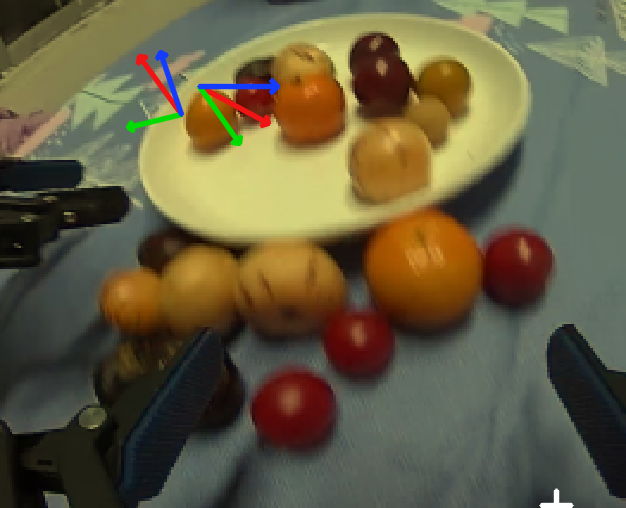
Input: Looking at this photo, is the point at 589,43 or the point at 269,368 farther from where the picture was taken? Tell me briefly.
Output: The point at 589,43.
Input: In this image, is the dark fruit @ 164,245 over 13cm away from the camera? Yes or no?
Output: Yes
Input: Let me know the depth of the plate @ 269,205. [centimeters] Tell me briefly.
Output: About 23.3cm.
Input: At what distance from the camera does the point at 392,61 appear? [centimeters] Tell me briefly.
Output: Depth: 23.6cm.
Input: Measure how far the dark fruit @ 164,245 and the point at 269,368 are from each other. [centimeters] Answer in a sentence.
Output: That's roughly 7.8cm.
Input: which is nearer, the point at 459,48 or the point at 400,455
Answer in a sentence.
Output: It looks like the point at 400,455 is nearer.
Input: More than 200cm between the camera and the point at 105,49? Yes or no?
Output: No
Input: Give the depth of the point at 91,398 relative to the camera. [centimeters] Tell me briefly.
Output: Roughly 18.6cm.
